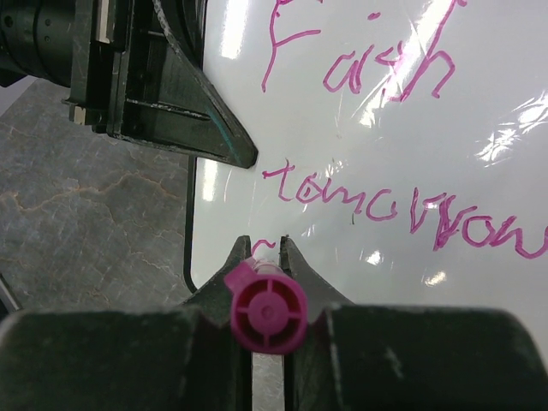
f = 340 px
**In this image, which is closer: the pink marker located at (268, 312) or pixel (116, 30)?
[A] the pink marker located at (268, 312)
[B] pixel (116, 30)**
A

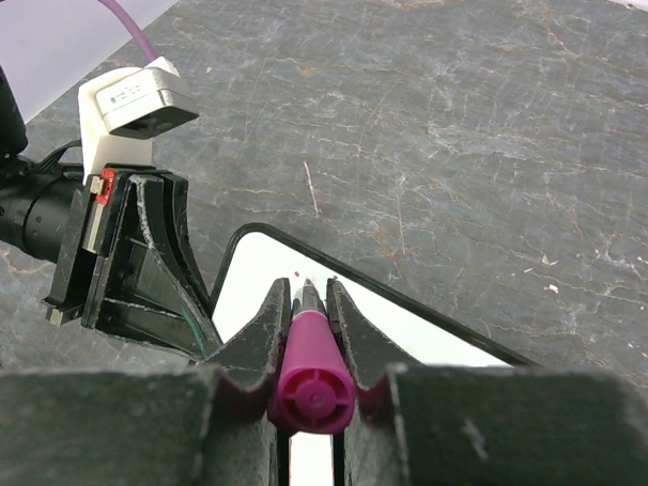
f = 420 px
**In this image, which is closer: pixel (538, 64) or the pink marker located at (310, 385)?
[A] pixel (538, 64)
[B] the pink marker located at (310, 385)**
B

